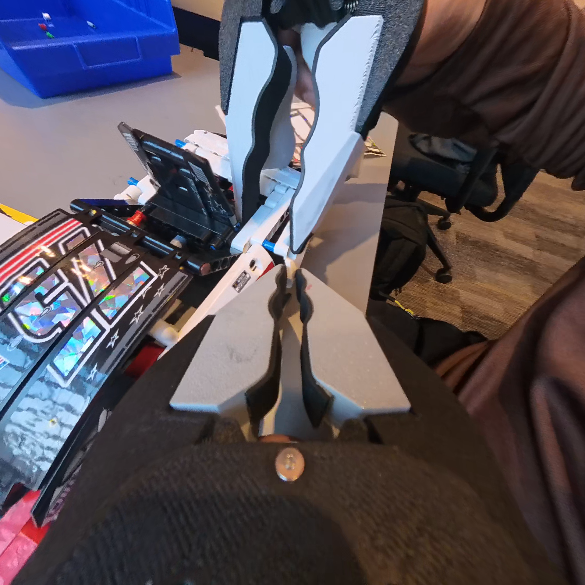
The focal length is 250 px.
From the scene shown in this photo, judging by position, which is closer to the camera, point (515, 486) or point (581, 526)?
point (581, 526)

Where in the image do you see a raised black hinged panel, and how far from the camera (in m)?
(177, 180), 0.125 m

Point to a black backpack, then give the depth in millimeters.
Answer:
(402, 247), 659 millimeters

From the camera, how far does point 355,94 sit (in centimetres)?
10.6

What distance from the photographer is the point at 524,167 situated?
712 millimetres

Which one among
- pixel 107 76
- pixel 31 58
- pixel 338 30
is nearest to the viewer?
pixel 338 30

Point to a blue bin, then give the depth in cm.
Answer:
[79, 47], 28.2 cm

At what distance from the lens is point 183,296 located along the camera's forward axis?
125mm

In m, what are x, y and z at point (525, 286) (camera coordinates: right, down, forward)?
(1.164, -0.031, 1.228)

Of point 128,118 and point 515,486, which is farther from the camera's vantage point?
point 128,118

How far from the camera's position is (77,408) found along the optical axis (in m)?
0.082

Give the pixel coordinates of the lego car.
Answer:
(79,301)

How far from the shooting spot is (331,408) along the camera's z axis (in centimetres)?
6.9

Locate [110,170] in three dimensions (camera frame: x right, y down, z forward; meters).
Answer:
(-0.185, -0.124, 0.249)

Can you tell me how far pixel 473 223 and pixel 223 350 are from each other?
1797mm

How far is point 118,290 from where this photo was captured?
0.098 meters

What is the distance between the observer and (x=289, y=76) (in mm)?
129

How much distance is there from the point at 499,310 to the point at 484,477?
1.402 meters

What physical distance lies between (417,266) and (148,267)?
755 mm

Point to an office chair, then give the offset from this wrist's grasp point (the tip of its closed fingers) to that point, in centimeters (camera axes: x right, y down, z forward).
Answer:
(443, 177), offset (48.9, -35.8, 64.5)

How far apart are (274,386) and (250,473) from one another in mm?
30

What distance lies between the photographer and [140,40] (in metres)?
0.319
